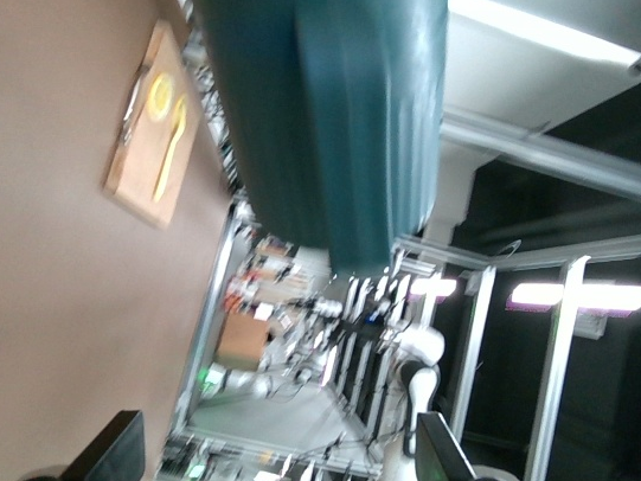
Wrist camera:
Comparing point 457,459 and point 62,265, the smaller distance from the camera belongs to point 457,459.
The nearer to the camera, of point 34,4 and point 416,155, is point 416,155.
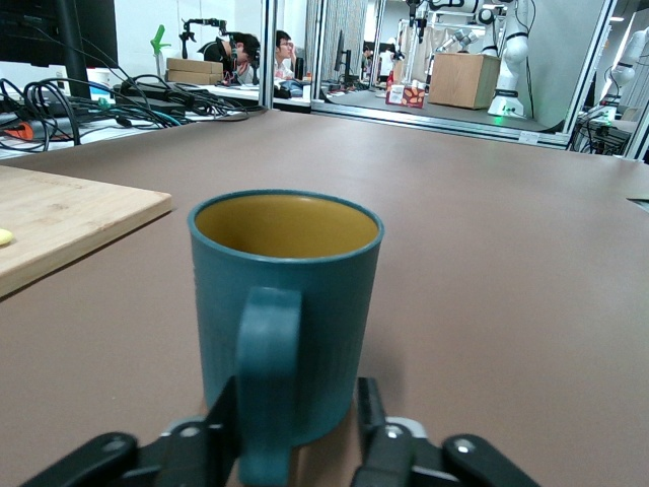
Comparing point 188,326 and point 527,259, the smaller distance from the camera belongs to point 188,326.
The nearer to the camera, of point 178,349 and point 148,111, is point 178,349.
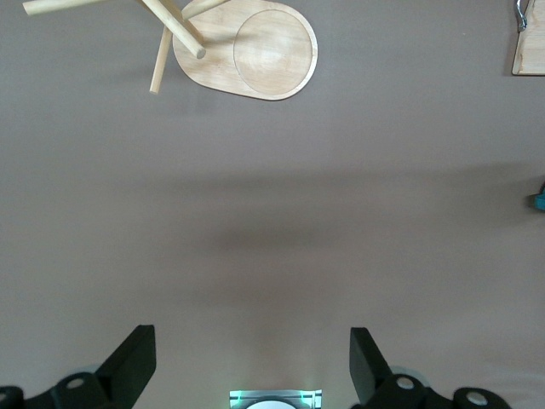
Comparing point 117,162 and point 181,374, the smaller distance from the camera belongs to point 117,162.
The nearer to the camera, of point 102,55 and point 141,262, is point 102,55.
